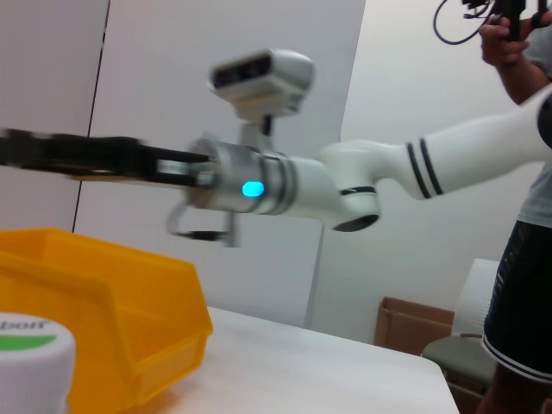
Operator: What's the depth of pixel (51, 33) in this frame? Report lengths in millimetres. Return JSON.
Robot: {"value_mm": 730}
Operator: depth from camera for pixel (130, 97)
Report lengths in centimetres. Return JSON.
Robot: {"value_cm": 86.8}
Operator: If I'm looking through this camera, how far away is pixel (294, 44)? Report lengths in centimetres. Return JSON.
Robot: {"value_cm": 83.8}
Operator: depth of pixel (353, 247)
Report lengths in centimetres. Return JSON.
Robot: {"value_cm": 263.4}
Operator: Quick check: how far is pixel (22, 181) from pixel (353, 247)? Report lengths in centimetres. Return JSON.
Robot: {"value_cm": 206.3}
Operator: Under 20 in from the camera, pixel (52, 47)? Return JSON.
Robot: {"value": false}
